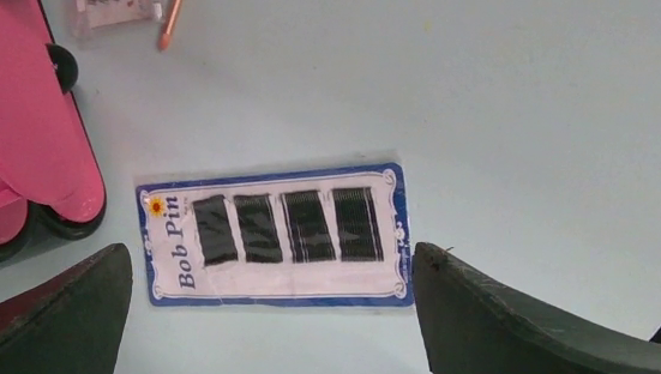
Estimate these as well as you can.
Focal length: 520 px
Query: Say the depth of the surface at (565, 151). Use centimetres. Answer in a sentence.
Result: The estimated depth of the surface at (565, 151) from the camera is 25.8 centimetres.
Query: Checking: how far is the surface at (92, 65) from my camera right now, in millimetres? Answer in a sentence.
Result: From where the picture was taken, the surface at (92, 65) is about 319 millimetres away.
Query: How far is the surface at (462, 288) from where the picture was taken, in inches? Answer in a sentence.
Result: The surface at (462, 288) lies at roughly 4.4 inches from the camera.
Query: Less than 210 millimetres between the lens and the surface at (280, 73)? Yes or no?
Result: No
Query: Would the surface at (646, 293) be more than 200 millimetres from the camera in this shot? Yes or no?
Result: Yes
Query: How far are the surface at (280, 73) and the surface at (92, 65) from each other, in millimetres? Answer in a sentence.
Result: Between the surface at (280, 73) and the surface at (92, 65), the distance is 129 millimetres.
